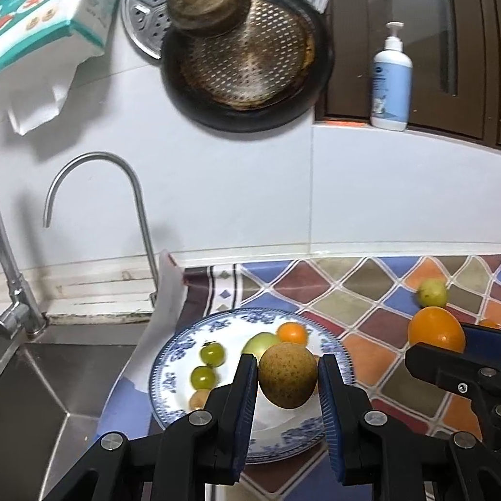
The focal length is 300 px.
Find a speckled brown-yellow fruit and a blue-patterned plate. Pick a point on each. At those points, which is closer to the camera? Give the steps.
Speckled brown-yellow fruit: at (286, 368), depth ≈ 11.2 cm
Blue-patterned plate: at (281, 433), depth ≈ 24.1 cm
Depths: 11.2 < 24.1
Answer: speckled brown-yellow fruit
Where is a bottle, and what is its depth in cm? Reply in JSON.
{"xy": [391, 97], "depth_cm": 35.5}
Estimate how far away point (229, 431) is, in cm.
7.6
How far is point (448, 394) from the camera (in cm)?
27.7
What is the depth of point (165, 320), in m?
0.354
